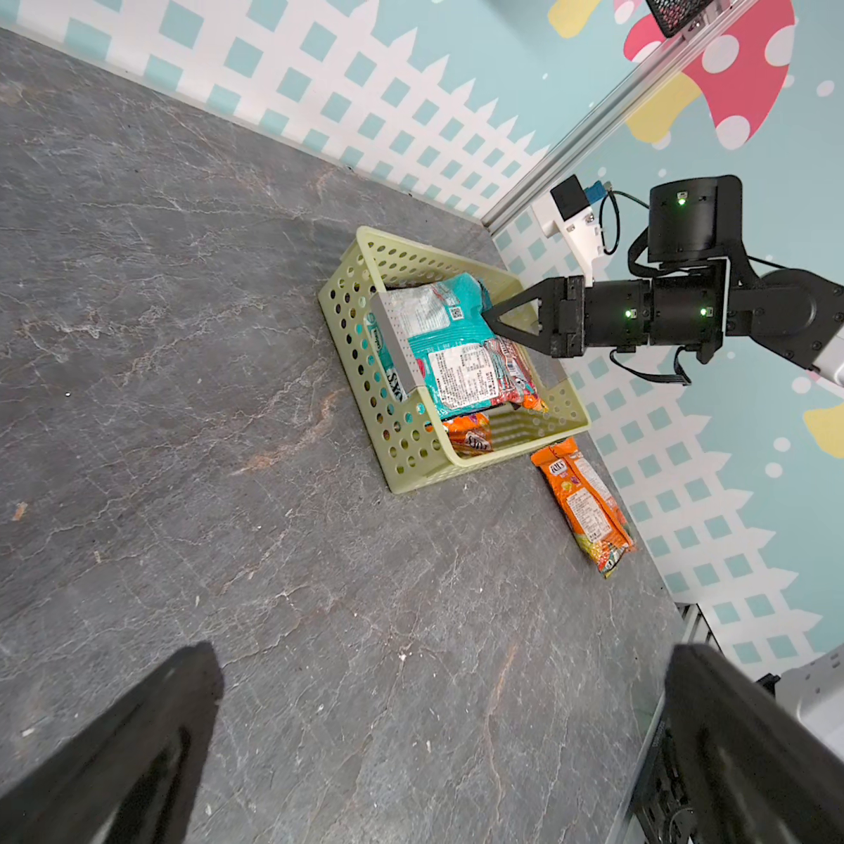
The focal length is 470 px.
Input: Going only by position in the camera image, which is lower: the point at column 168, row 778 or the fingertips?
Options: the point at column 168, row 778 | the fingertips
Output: the point at column 168, row 778
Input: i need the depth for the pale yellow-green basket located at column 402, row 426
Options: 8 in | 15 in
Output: 15 in
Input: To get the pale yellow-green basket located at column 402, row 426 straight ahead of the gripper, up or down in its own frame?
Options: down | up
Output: down
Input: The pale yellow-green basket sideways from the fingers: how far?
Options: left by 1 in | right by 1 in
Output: left by 1 in
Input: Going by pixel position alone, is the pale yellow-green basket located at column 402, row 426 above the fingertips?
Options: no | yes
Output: yes
